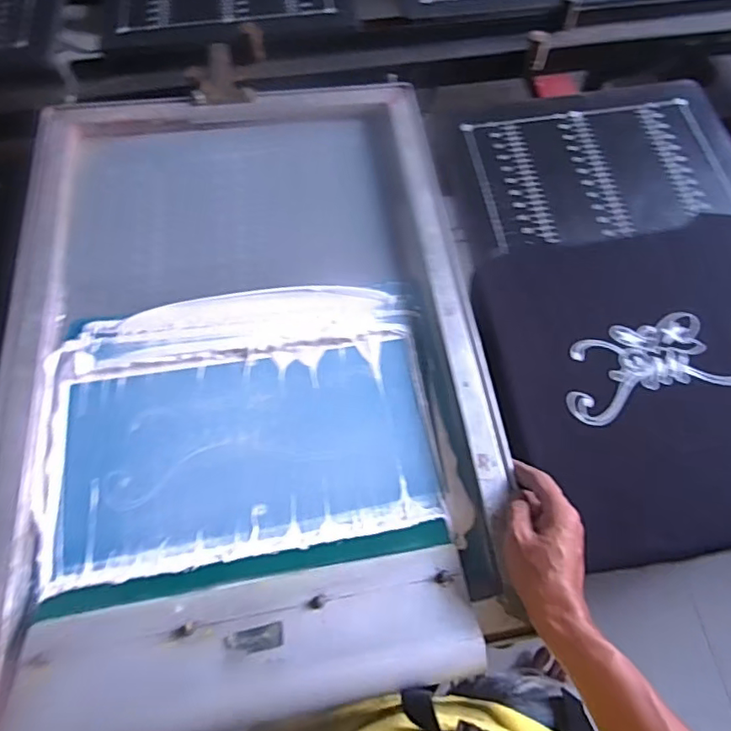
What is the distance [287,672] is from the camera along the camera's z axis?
46.0cm

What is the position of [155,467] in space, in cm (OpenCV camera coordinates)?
(-19.6, 9.1, 56.3)

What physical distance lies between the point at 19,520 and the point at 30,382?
126 mm

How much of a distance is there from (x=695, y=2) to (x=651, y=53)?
0.956ft

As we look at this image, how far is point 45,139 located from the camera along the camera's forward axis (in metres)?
0.670

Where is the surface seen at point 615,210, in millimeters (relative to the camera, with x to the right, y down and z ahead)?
(317, -199, 670)

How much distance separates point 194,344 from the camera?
60.5cm

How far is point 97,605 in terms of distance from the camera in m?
0.500

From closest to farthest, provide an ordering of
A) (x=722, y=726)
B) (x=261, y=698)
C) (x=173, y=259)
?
1. (x=261, y=698)
2. (x=173, y=259)
3. (x=722, y=726)

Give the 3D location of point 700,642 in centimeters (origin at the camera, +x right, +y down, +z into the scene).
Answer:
(72.6, 58.7, 125.5)

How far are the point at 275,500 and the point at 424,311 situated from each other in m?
0.247

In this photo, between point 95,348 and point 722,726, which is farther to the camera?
point 722,726

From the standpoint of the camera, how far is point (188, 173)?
0.698m

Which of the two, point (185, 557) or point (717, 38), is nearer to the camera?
point (185, 557)

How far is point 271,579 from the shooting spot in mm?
511

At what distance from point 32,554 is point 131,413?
0.449 feet

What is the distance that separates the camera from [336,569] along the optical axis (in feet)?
1.681

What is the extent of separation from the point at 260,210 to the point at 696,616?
1.264 m

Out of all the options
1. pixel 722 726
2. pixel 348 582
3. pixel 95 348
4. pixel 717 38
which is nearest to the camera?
pixel 348 582

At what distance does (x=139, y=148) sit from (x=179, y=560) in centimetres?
48.3

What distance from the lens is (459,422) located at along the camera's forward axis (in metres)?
0.570

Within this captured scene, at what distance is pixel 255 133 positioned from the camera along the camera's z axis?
70.7 cm
